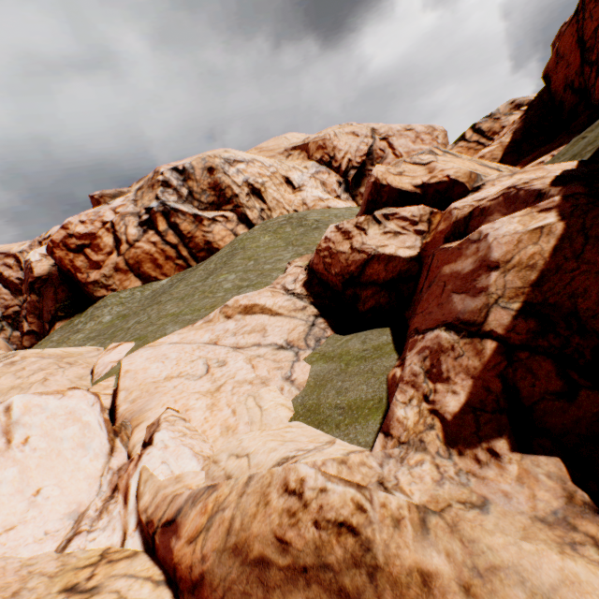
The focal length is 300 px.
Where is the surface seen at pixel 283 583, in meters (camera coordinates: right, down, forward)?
(-0.22, 3.76, 3.97)

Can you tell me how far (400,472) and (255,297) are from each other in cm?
1111

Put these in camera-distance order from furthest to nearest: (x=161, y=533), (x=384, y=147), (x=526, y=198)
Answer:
(x=384, y=147), (x=526, y=198), (x=161, y=533)

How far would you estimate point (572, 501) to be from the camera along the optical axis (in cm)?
373

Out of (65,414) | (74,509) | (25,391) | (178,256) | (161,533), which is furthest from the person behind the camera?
(178,256)

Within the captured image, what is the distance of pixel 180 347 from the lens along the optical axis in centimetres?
1277

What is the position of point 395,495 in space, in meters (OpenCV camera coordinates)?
(1.47, 3.01, 4.60)

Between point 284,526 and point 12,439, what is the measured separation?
6.66m

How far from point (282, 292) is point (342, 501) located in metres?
11.8

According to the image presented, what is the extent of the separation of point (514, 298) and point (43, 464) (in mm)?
10857

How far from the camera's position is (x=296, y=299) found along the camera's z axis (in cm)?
1483

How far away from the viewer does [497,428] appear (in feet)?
16.6

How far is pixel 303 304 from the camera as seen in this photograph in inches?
575

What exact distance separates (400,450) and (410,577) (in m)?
2.54

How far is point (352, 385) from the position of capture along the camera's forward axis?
9109 millimetres

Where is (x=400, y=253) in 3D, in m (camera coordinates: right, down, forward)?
(4.00, -1.84, 11.90)

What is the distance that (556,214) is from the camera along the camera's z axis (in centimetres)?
640

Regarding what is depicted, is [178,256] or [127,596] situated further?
[178,256]

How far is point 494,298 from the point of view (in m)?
6.25

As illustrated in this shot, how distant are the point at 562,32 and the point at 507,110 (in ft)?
98.1

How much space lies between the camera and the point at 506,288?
6.18 metres

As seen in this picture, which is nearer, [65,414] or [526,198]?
[65,414]

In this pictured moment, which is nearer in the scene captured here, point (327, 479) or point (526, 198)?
point (327, 479)
